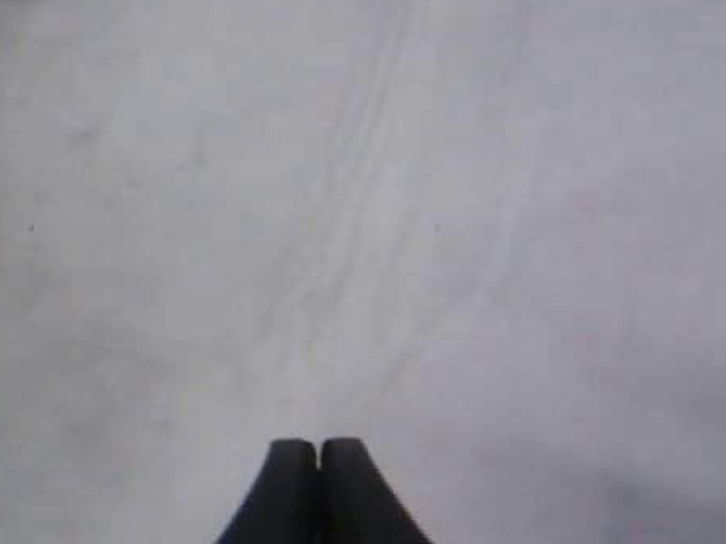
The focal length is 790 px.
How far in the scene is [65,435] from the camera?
223 millimetres

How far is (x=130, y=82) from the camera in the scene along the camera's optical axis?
25.1 centimetres

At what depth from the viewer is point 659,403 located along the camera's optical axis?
215mm

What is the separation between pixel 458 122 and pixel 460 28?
32 millimetres

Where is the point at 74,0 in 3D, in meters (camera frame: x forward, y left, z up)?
(0.260, 0.096, 0.091)

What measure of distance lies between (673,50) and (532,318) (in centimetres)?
9.2

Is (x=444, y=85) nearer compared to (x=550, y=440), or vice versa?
(x=550, y=440)

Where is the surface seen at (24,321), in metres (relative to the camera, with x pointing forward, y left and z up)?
(0.233, 0.102, -0.015)

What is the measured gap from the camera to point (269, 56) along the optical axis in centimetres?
25.0

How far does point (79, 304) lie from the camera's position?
0.234m

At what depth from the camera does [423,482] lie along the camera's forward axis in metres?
0.213

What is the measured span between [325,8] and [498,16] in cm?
5.5

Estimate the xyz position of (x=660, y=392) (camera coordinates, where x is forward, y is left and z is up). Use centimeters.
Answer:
(21.6, -7.9, -3.2)

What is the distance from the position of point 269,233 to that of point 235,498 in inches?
3.03

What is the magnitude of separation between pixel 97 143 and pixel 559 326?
0.498 feet

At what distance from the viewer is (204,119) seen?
0.808ft

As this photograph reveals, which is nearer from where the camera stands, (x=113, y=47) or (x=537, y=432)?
(x=537, y=432)

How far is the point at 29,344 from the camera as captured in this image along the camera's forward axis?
231 mm

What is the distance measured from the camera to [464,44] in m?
0.247

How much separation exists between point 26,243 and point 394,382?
12.1 cm
